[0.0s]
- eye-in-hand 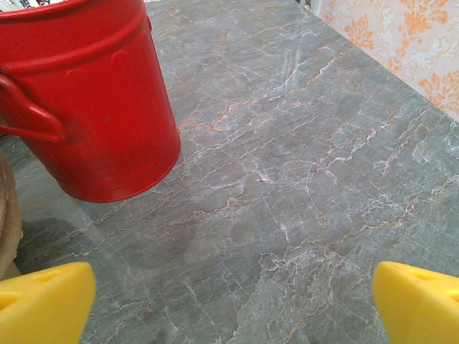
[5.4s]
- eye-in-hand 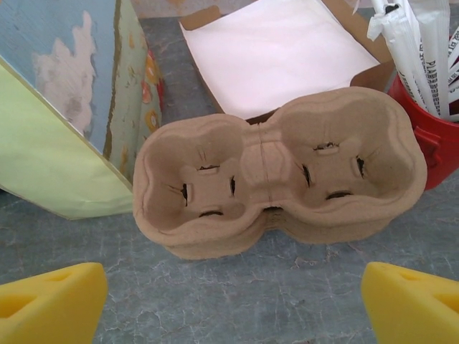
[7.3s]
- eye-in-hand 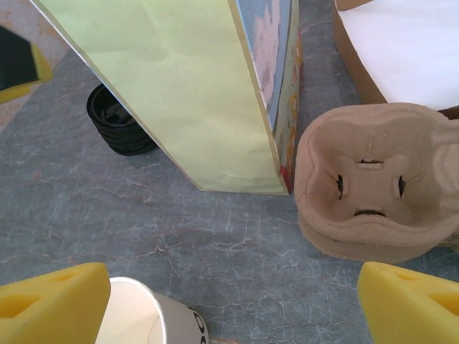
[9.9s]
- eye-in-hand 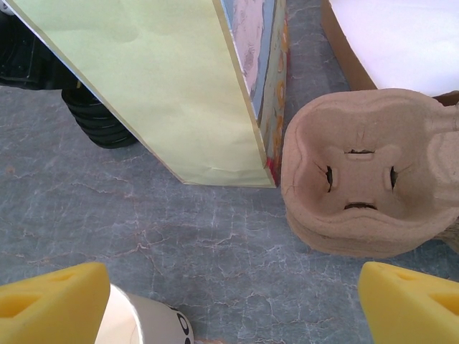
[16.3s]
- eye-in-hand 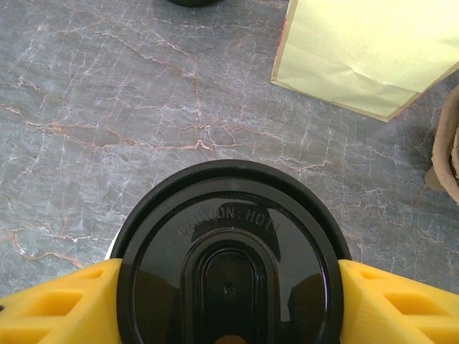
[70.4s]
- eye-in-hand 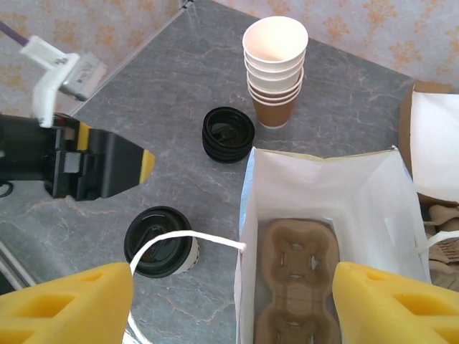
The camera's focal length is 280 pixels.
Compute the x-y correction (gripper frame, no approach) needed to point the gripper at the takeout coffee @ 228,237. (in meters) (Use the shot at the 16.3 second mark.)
left 0.002 and up 0.017
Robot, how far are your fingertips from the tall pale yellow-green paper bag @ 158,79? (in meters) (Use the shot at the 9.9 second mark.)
0.133
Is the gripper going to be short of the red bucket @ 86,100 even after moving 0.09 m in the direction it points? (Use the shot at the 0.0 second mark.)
nope
